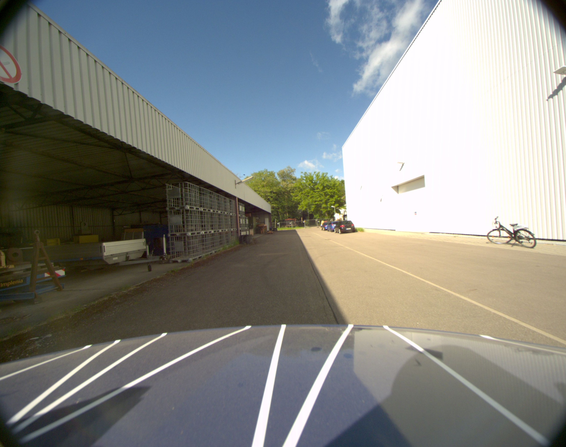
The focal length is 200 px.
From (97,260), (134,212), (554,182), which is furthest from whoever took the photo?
(134,212)

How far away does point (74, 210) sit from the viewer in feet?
56.4

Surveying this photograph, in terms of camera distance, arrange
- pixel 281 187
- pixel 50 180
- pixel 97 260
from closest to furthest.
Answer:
pixel 97 260 < pixel 50 180 < pixel 281 187

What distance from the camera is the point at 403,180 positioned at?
17268 mm

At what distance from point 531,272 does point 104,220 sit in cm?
2849

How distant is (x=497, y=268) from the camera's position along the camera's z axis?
5.73 m

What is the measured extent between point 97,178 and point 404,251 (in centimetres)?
1743

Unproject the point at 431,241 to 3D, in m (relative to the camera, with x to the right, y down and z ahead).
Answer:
(8.52, 0.92, 11.46)

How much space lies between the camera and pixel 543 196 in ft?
25.6

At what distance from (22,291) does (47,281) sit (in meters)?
0.39

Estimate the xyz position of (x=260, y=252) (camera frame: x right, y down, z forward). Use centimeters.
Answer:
(-142, 158, 1192)

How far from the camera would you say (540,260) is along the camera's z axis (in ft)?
20.0

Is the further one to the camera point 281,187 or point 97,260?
point 281,187

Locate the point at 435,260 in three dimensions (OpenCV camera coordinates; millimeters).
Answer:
(5537, 1273, 7268)

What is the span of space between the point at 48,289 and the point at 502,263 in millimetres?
11608

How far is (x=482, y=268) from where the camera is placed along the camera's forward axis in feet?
19.1

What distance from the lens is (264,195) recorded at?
5536cm

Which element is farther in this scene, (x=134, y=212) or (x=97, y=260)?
(x=134, y=212)

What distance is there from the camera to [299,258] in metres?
9.24

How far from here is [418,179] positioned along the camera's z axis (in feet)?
53.6

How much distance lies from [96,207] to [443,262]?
26.6 m

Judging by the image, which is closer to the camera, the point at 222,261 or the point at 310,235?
the point at 222,261

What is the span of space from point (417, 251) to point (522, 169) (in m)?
5.37
